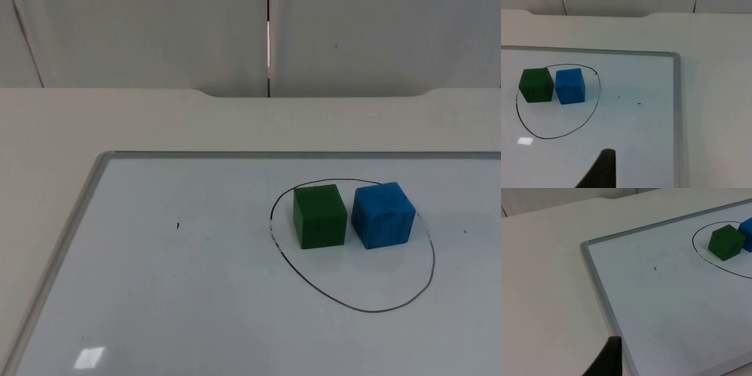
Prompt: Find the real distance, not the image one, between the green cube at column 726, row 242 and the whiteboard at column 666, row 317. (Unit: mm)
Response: 206 mm

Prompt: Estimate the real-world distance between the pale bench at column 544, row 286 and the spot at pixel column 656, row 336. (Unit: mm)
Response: 257 mm

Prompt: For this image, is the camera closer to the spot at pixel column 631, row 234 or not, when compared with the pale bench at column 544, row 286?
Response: no

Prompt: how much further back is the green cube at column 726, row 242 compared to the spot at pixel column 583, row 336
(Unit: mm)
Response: 74 mm

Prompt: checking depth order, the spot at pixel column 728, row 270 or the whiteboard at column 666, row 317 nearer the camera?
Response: the whiteboard at column 666, row 317

